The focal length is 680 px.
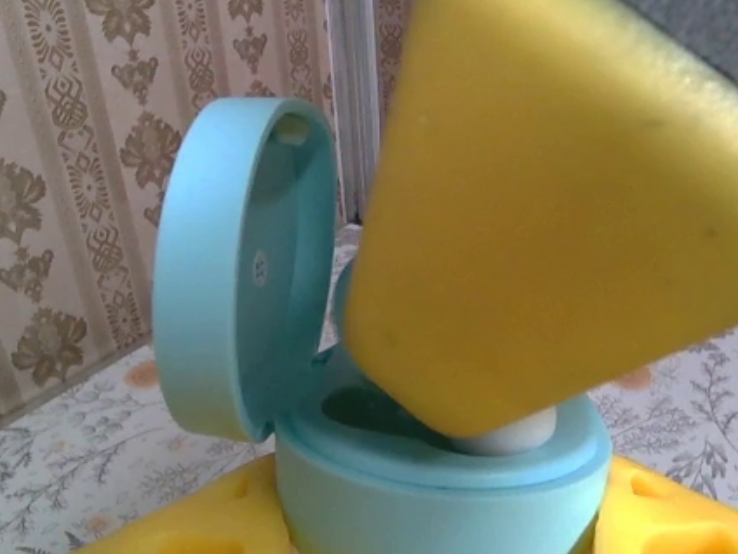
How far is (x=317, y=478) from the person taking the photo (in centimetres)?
6.9

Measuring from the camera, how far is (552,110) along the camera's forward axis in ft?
0.129

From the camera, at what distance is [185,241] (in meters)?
0.062

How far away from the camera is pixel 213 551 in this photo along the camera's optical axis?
75 mm

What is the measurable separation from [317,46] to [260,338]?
30.03 inches

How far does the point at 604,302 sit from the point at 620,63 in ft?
0.052

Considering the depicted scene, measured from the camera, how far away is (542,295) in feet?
0.153

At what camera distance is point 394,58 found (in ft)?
2.654

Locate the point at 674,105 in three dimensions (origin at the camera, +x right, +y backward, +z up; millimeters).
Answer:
(17, -36, 10)

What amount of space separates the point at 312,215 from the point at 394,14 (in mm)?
740

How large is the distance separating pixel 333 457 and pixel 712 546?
0.040 m

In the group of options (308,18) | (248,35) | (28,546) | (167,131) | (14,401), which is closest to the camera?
(28,546)

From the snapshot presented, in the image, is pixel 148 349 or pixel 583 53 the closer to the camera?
pixel 583 53

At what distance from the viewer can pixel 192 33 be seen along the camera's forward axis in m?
0.656

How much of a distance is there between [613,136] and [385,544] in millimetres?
45

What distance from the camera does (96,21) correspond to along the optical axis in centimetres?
57.9

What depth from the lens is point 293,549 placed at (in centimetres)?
7.3

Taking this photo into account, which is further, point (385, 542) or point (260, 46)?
point (260, 46)

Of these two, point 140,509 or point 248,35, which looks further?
point 248,35

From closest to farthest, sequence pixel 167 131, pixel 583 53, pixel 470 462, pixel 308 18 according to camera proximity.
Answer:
1. pixel 583 53
2. pixel 470 462
3. pixel 167 131
4. pixel 308 18

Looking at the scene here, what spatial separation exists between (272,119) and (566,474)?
4.7 centimetres

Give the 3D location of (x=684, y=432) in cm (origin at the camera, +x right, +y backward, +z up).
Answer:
(23.7, -49.3, -11.7)

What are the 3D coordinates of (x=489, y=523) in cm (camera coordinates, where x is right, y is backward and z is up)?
(1.1, -6.3, -2.3)
